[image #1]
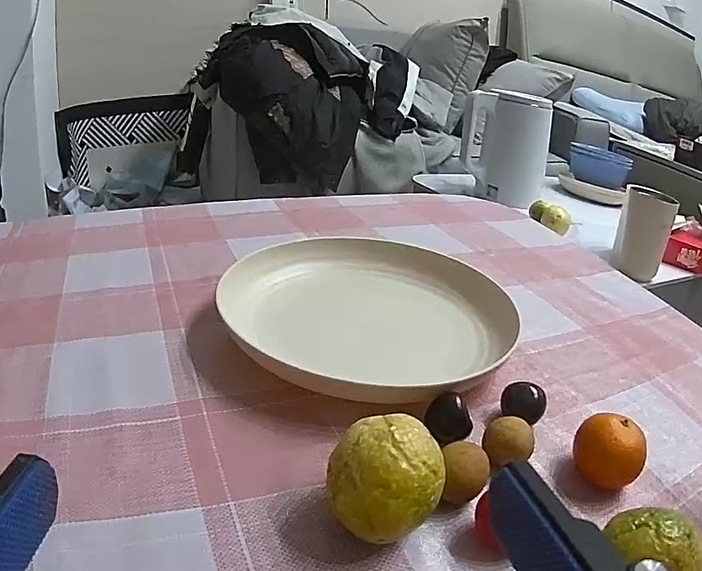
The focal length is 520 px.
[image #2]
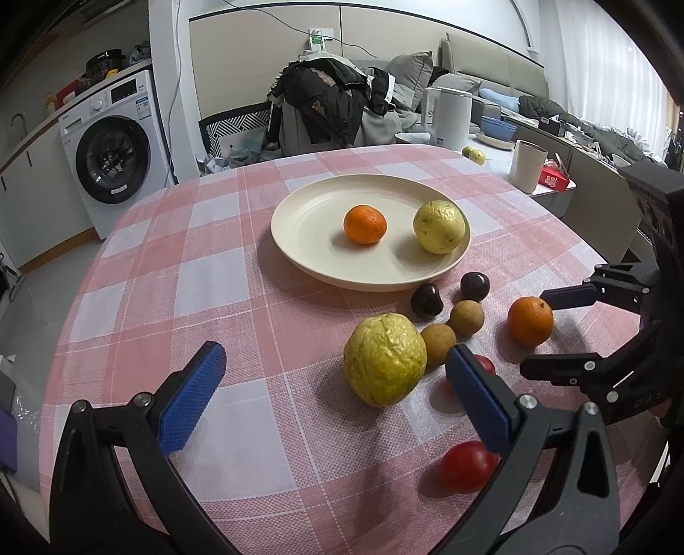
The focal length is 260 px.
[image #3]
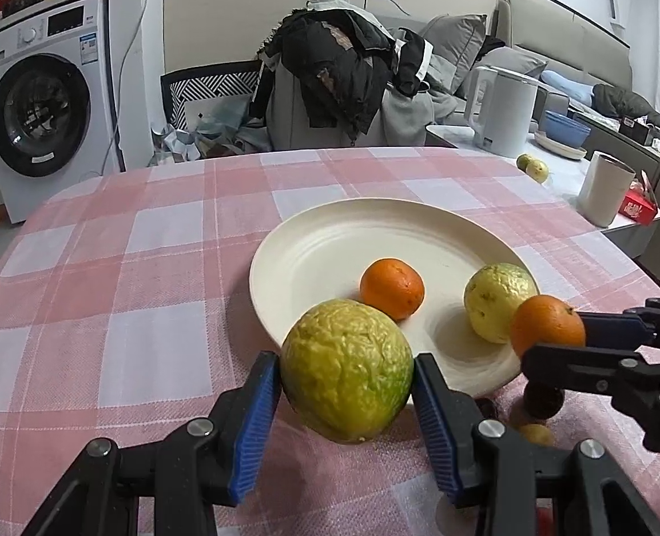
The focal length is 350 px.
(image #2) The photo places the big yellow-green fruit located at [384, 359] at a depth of 14.2 cm.
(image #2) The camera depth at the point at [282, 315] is 23.3 cm.
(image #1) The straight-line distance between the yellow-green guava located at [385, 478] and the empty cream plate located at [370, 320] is 20.8 cm.
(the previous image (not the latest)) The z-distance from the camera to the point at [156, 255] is 30.3 cm.
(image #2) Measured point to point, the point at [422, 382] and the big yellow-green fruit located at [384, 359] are 6.3 cm apart.
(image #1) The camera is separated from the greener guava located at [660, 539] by 17.3 cm.
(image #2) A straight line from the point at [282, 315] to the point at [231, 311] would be 5.1 cm long.
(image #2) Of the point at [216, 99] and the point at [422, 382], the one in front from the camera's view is the point at [422, 382].
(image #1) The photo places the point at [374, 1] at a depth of 201.6 cm.
